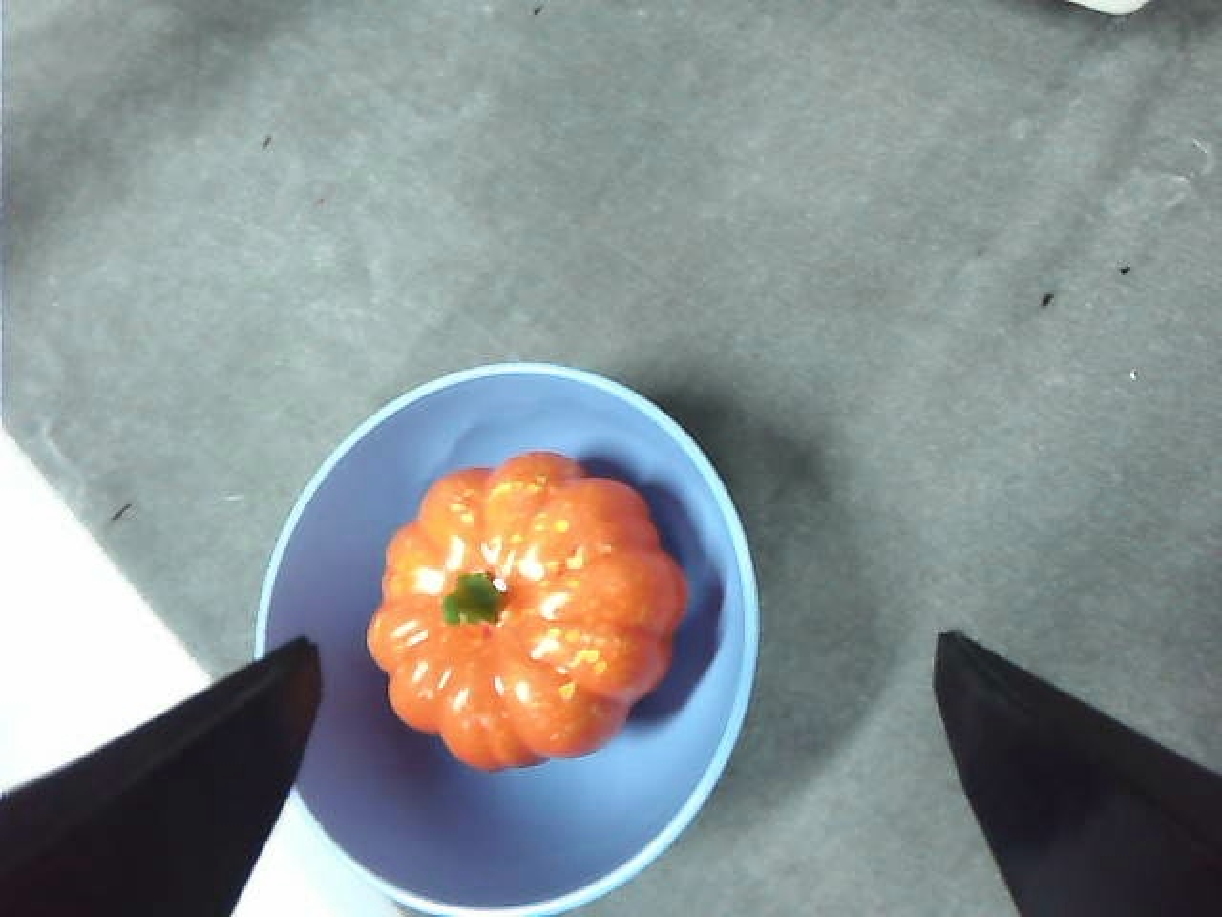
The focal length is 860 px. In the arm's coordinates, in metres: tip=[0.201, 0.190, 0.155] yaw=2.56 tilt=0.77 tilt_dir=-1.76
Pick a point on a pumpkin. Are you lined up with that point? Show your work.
Pumpkin: pixel (526, 608)
Spot straight below the gripper: (745, 695)
Offset right in the image: about -0.051 m
Offset up in the image: about 0.020 m
Image right, in the arm's axes = (cos(yaw), sin(yaw)) = (cos(2.56), sin(2.56)) = (-0.836, 0.549)
Image up, in the arm's axes = (-sin(yaw), cos(yaw)) = (-0.549, -0.836)
Move = offset right * image right + offset up * image up = -0.051 * (-0.836, 0.549) + 0.020 * (-0.549, -0.836) = (0.032, -0.045) m
Target = tip + move = (0.201, 0.190) + (0.032, -0.045) = (0.233, 0.145) m
Distance to move = sqrt(0.032^2 + (-0.045)^2) = 0.055 m
Lined up (within 0.02 m)? 0.055 >= 0.02, so no
